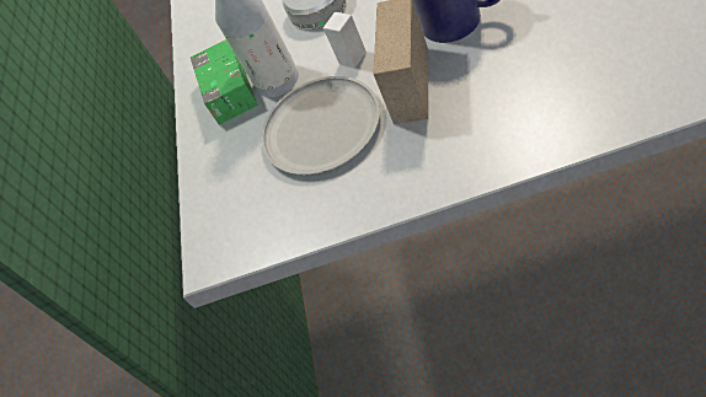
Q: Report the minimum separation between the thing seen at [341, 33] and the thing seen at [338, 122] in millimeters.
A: 25 mm
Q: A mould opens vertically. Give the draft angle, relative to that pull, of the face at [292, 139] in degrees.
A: 90°
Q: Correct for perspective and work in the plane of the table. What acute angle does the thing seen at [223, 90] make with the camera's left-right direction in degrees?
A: 70°
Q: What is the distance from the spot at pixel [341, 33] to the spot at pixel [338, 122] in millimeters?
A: 108 mm
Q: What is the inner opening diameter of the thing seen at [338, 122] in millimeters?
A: 144 mm
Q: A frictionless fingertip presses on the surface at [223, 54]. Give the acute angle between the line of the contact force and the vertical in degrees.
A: 0°
